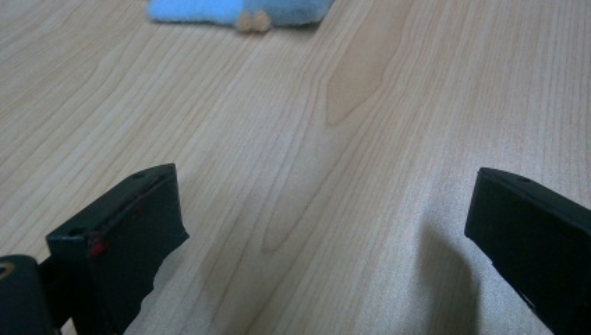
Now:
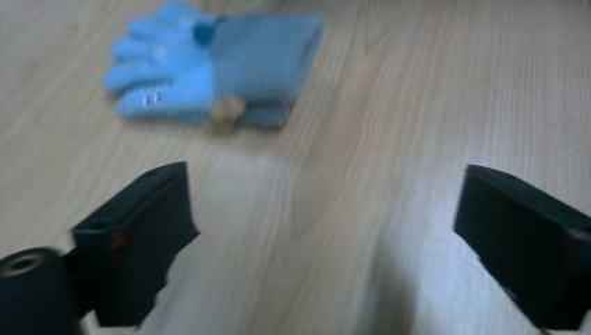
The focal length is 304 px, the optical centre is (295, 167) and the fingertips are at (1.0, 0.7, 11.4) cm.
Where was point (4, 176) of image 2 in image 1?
[32, 65]
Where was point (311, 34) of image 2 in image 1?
out of view
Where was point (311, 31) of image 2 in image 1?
out of view
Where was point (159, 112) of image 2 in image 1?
[187, 19]
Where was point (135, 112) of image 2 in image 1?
[163, 18]
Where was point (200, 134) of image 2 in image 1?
[231, 34]
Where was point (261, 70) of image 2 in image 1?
out of view
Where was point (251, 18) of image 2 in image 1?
out of view
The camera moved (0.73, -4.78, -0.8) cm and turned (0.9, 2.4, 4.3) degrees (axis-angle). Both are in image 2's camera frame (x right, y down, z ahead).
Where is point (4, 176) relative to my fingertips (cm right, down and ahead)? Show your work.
Match in image 1: (32, 65)
Lens distortion: small
Corrected for the turn = (32, 65) rotated by (-0.9, -2.4, -4.3) degrees = (3, 88)
Parallax in y = 88 − 176 = -88 px
Pixels from centre = 88 − 167 = -79 px
Depth = (focal length × move down − pixels from centre × move ahead) / parallax = (304 × (-4.78) − (-79) × (-0.8)) / (-88) = (-1453.12 − 63.2) / (-88) = -1516.32 / (-88) = 17.2 cm
Right of the camera = (x − centre x) × depth / focal length = (4 − 295) × 17.2 / 304 = -16.5 cm
Down from the camera = (y − centre y) × depth / focal length = (176 − 167) × 17.2 / 304 = 0.5 cm
Offset = (right, down, depth) − fingertips = (-16.5, 0.5, 17.2) − (1.0, 0.7, 11.4) = (-17.5, -0.2, 5.8) cm
Between the fingers? no
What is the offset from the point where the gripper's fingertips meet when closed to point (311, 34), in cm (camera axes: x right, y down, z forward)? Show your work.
Match in image 1: out of view, so can't triangulate
Estimated depth ≈ 15.6 cm
Right of the camera = (x − centre x) × depth / focal length = (311 − 295) × 15.6 / 304 = 0.8 cm
Down from the camera = (y − centre y) × depth / focal length = (34 − 167) × 15.6 / 304 = -6.8 cm
Offset = (right, down, depth) − fingertips = (0.8, -6.8, 15.6) − (1.0, 0.7, 11.4) = (-0.2, -7.5, 4.2) cm
Between the fingers? no
